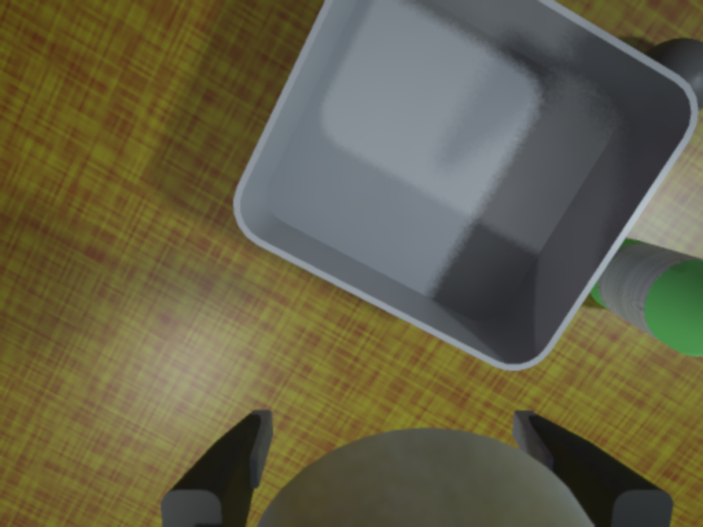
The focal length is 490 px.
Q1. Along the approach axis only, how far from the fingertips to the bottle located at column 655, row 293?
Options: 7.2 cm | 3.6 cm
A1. 7.2 cm

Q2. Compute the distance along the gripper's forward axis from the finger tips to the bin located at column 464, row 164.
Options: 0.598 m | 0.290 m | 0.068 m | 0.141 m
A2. 0.141 m

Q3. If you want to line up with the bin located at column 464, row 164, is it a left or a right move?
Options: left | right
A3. right

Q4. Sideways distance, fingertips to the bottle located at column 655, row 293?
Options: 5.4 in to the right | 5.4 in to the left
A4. 5.4 in to the right

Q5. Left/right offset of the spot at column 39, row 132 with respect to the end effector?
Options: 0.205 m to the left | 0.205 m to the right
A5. 0.205 m to the left

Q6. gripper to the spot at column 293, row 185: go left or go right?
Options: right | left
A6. left

